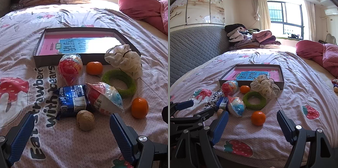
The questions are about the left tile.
Question: Along the viewing direction, how far away is the blue packet @ [73, 103]? I need it in meters. Use a full sentence.
Answer: The range from the camera to the blue packet @ [73, 103] is 0.197 m.

Question: Along the viewing direction, how far away is the walnut @ [85, 120]? I need it in meters. Use a full sentence.
Answer: The range from the camera to the walnut @ [85, 120] is 0.174 m.

Question: Along the viewing direction, how far away is the point at [91, 68]? I need it in meters. Use a full sentence.
Answer: The range from the camera to the point at [91, 68] is 0.266 m.

Question: Along the viewing direction, how far away is the point at [34, 4]? I need it in meters. Use a full sentence.
Answer: The range from the camera to the point at [34, 4] is 1.052 m.

